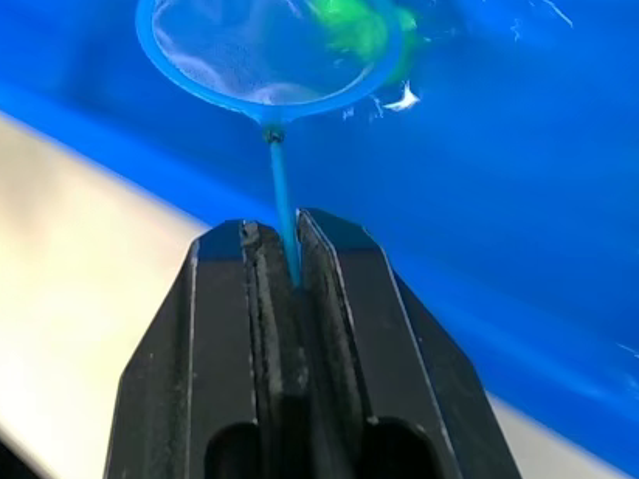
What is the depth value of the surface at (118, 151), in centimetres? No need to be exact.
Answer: 18 centimetres
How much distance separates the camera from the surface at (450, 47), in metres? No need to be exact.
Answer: 0.19 metres
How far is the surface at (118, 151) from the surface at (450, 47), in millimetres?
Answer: 107 millimetres
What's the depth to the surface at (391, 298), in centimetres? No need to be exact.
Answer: 7 centimetres
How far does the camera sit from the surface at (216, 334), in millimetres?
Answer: 63 millimetres
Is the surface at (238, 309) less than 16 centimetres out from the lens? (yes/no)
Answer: yes
